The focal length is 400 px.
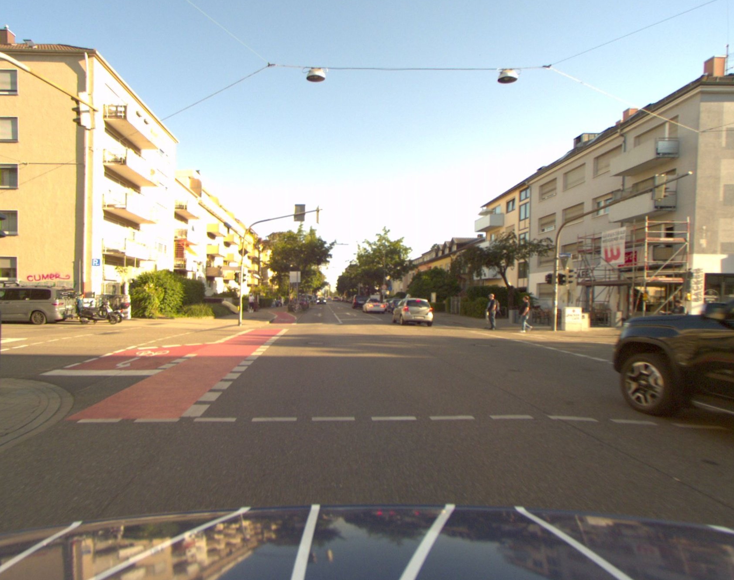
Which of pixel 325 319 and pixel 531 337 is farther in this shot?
pixel 325 319

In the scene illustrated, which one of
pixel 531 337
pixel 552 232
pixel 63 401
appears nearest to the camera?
pixel 63 401

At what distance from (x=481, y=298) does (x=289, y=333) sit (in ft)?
59.6

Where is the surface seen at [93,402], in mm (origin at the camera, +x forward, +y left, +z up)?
(5549, 4247, -1738)

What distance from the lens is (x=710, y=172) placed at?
2263 cm

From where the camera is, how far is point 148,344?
1174 centimetres

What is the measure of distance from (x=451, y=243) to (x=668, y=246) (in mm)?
39204

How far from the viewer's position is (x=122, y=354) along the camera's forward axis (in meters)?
9.74

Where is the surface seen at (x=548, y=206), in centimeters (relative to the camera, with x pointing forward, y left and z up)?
(3573, -1466, 681)

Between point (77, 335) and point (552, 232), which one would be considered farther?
point (552, 232)

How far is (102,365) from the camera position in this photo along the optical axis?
839 centimetres

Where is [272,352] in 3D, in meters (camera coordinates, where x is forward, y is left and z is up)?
(10.79, 2.72, -1.75)

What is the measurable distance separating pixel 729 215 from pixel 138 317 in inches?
1257

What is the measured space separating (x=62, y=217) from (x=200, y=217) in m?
18.2

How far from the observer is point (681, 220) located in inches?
917

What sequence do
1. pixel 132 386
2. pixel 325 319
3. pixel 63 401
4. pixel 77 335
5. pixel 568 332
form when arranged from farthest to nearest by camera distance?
1. pixel 325 319
2. pixel 568 332
3. pixel 77 335
4. pixel 132 386
5. pixel 63 401

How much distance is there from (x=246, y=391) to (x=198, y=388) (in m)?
0.97

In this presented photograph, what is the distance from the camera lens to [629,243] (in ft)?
87.9

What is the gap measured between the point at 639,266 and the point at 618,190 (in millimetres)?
4767

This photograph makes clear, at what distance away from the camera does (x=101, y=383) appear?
265 inches

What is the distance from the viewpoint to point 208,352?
1062 cm

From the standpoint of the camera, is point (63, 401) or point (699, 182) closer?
point (63, 401)

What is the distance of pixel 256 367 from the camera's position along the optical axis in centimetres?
839
